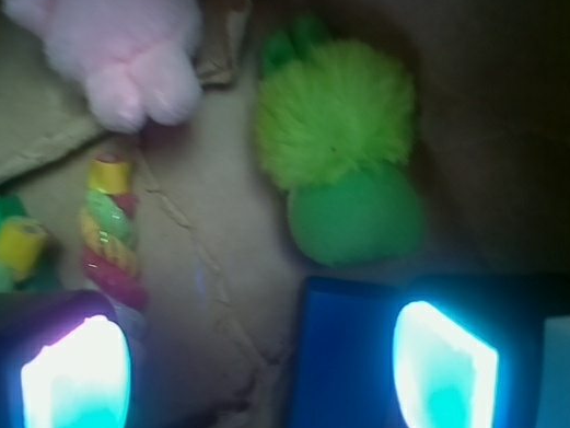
What is the maximum extent of the fuzzy green toy? Answer in a sentence.
=> The span of the fuzzy green toy along its longest direction is 6.7 cm.
How much jaw opening does the smooth green ball seen at (x=363, y=218) require? Answer in a sentence.
=> The breadth of the smooth green ball seen at (x=363, y=218) is about 2.7 cm.
Please determine how far apart the smooth green ball seen at (x=363, y=218) and the fuzzy green toy seen at (x=335, y=115) are. Answer in a sentence.
=> The smooth green ball seen at (x=363, y=218) and the fuzzy green toy seen at (x=335, y=115) are 3.0 cm apart.
